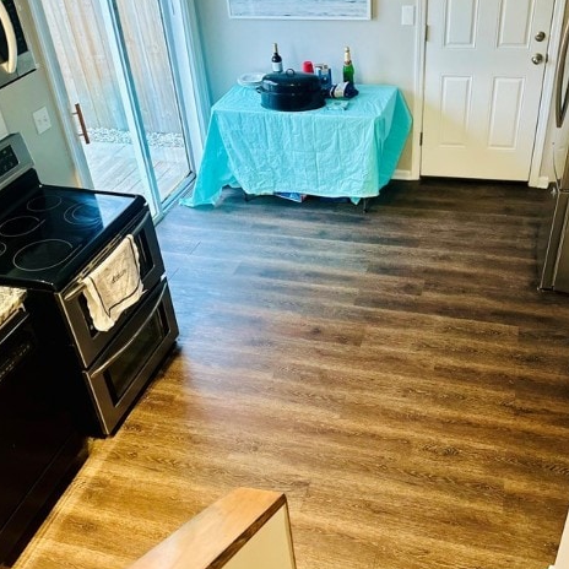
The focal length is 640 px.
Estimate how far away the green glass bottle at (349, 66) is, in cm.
446.1
